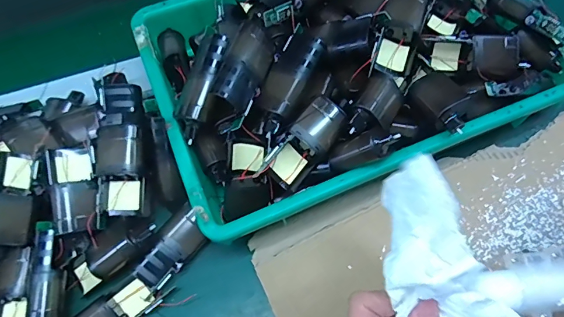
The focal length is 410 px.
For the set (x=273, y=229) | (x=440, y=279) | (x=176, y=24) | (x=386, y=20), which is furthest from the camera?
(x=176, y=24)

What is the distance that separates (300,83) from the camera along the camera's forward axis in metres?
0.343

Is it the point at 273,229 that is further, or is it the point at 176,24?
the point at 176,24

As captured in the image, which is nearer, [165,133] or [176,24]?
[165,133]

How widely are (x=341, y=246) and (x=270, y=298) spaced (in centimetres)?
7.6

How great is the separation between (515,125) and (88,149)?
401 mm

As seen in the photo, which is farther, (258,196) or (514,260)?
(258,196)

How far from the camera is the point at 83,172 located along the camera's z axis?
1.258ft

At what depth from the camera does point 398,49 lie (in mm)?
355

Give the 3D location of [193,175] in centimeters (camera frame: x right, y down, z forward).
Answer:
(-7.0, 1.4, 34.9)

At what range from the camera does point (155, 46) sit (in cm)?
42.5

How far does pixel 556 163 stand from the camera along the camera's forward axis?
0.374 metres

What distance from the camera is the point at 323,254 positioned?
367 millimetres

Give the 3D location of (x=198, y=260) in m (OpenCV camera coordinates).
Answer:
(-0.074, 0.092, 0.380)

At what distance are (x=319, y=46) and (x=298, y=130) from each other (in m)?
0.078

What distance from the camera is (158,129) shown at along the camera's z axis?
0.367 meters

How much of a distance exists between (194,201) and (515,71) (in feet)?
0.996

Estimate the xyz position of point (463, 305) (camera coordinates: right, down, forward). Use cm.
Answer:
(10.2, 8.2, 21.8)

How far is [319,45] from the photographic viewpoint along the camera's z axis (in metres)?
0.349

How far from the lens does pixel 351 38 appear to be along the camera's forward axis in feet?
1.095

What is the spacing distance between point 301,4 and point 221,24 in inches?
2.95

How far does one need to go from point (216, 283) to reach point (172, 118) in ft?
0.485

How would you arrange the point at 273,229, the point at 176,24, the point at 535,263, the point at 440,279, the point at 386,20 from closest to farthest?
the point at 440,279
the point at 535,263
the point at 386,20
the point at 273,229
the point at 176,24
